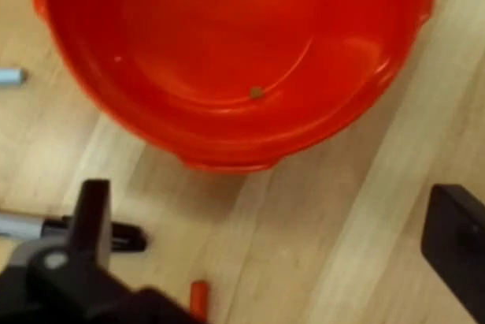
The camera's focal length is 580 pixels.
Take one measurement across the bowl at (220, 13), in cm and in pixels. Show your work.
Real size ≈ 14.8 cm
Edge pixels: (50, 36), (435, 1)
Size in the image = sqrt((435 - 50)^2 + (36 - 1)^2) = 387 px
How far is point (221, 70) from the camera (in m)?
0.279
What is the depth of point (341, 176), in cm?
28.6
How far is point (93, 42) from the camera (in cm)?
25.3
